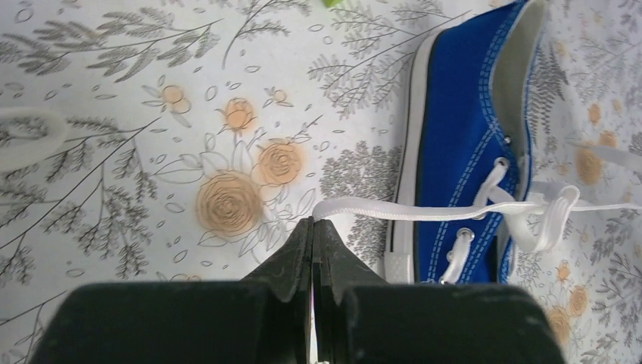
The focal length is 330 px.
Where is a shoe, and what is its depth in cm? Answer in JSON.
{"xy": [466, 168], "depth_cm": 20.0}
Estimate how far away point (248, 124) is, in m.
0.203
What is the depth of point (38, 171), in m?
0.161
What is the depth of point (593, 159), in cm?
34.4
